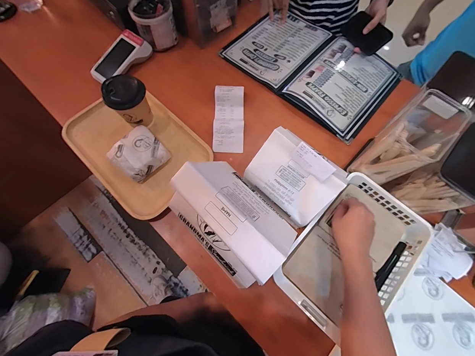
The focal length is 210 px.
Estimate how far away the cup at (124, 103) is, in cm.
50.1
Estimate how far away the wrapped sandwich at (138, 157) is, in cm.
50.3
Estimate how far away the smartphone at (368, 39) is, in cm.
62.5
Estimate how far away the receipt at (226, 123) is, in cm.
56.8
